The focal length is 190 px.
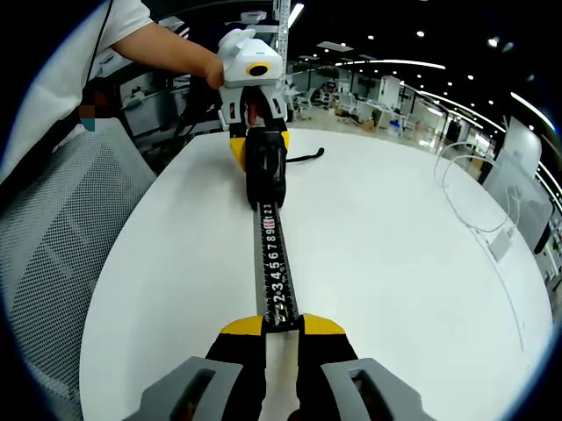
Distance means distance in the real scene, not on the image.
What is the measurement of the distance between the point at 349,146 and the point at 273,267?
40.1cm

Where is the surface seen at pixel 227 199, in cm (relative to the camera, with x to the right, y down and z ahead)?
(-7.5, -3.1, 23.9)

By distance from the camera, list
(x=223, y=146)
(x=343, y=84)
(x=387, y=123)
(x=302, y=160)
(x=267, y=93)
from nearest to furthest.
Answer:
(x=267, y=93), (x=302, y=160), (x=223, y=146), (x=387, y=123), (x=343, y=84)

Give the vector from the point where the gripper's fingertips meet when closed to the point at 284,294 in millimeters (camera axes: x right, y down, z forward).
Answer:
(-4, -11, 0)

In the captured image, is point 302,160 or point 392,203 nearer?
point 392,203

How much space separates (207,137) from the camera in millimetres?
460

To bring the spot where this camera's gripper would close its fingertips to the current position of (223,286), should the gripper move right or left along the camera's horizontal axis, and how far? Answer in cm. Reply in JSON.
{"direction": "left", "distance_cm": 5.5}

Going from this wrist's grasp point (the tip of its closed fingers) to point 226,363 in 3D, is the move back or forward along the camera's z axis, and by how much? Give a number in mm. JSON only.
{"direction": "back", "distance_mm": 72}

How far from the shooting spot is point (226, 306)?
5.19 inches

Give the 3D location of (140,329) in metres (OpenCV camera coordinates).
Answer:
(-0.120, 0.090, 0.102)

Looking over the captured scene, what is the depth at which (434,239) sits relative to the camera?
195mm

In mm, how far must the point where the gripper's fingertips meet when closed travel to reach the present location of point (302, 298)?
20

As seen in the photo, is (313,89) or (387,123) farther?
(313,89)

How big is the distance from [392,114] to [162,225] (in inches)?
186.63

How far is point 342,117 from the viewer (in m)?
3.798

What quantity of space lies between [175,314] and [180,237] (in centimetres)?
9.0

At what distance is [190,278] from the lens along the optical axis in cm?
14.6

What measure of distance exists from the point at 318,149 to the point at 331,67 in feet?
17.707

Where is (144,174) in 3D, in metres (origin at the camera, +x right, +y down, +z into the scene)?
(-0.263, -0.090, 0.270)

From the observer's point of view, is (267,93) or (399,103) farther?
(399,103)

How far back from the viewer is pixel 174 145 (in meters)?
1.002

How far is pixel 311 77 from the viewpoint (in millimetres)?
3920

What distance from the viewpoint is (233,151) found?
0.763ft

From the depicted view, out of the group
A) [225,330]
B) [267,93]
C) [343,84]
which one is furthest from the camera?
[343,84]

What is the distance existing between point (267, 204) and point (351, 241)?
10.2 centimetres

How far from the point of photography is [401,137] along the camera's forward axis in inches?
128.41

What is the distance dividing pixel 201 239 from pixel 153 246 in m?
0.061
